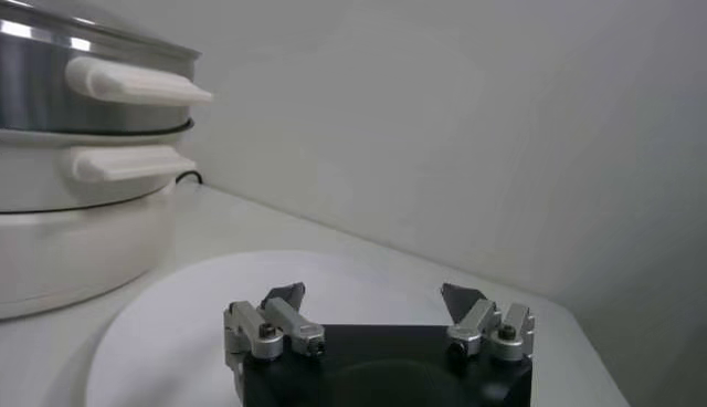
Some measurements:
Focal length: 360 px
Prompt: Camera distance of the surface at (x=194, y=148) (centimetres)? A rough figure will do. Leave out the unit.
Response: 64

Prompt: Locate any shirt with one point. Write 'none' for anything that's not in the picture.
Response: none

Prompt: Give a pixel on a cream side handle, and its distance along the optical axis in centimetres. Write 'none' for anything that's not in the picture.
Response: (x=133, y=82), 24 cm

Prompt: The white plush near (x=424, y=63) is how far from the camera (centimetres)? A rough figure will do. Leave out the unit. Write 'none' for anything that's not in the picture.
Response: none

